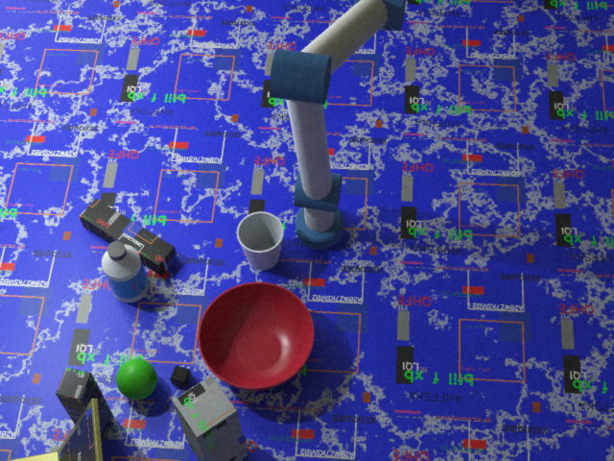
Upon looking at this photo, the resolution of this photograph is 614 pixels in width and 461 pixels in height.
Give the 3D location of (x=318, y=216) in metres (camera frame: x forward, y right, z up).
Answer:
(1.807, 0.019, 0.024)

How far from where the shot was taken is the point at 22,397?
175.0 cm

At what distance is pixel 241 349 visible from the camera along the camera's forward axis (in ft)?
5.833

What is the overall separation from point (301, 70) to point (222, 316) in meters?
0.567

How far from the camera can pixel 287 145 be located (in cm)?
198.9

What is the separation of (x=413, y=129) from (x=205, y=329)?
57.2 centimetres

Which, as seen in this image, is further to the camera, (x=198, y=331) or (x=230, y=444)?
(x=198, y=331)

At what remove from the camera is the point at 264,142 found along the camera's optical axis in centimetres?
199.4

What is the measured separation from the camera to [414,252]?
6.125 ft

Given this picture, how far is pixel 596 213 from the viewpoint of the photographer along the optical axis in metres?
1.896

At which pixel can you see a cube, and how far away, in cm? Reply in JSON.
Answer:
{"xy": [180, 376], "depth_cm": 173.2}

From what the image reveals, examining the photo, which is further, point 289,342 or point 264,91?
point 264,91

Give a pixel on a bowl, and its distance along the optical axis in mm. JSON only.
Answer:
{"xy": [255, 336], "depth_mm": 1789}

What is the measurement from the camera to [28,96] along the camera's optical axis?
2.065 meters

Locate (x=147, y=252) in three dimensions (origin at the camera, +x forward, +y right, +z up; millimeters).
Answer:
(1836, -278, -38)

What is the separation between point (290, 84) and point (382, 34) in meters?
0.807

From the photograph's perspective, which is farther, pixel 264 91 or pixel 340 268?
pixel 264 91

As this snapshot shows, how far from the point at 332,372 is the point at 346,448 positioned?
132mm

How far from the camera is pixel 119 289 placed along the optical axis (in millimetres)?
1790
